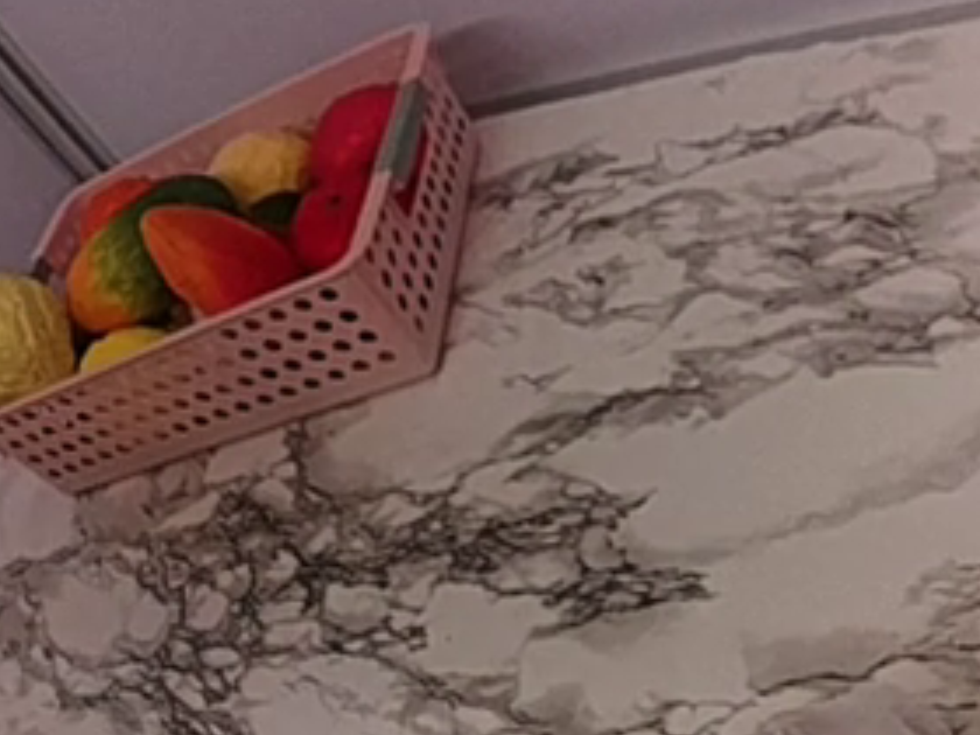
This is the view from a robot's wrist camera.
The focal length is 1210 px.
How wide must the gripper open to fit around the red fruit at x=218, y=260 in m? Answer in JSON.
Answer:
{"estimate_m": 0.054}
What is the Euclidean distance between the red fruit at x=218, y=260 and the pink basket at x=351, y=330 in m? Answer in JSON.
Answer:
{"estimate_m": 0.075}
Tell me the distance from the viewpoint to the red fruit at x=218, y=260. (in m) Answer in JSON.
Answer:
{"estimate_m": 0.554}
